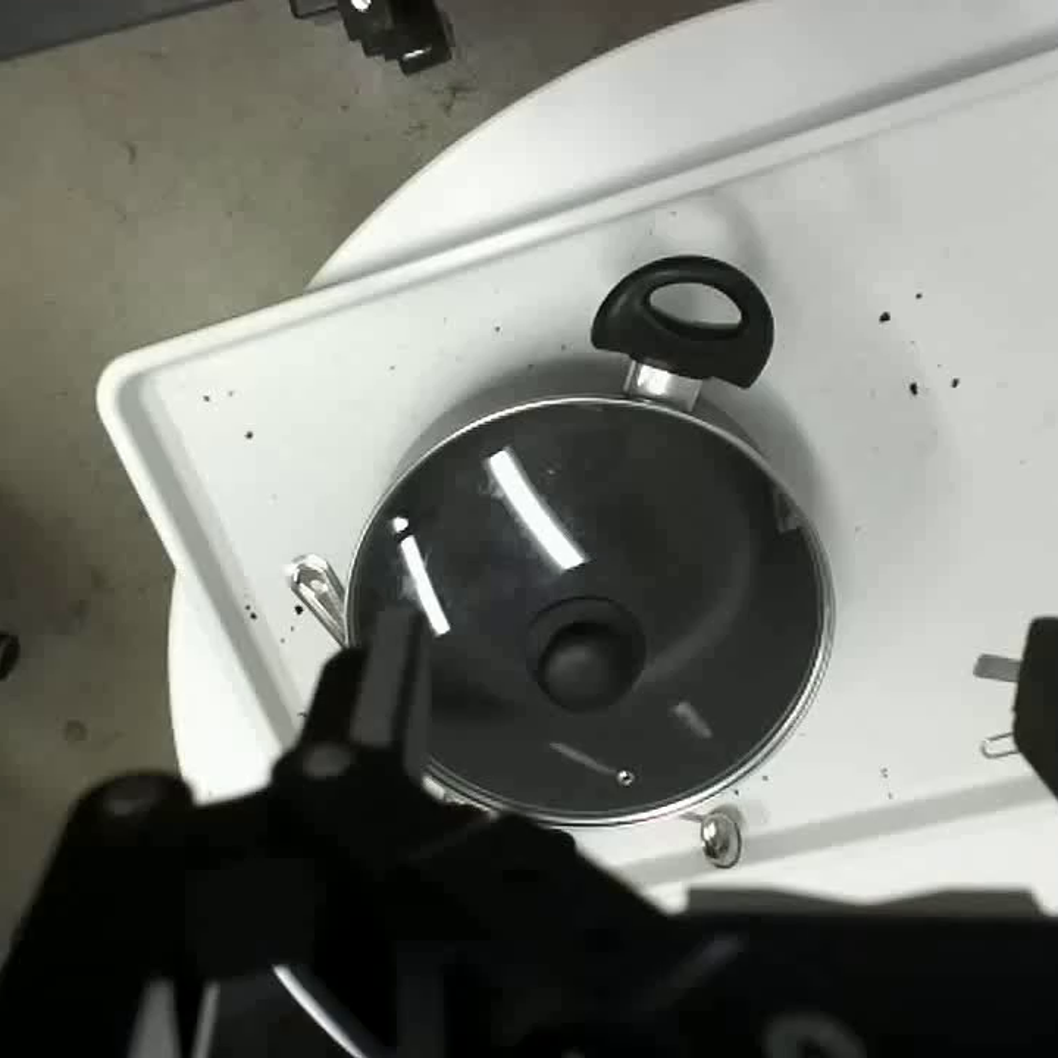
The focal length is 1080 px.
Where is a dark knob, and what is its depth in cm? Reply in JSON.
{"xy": [589, 656], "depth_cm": 50.8}
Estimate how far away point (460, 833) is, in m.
0.097
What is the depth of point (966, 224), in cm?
57.6
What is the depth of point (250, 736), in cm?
74.7
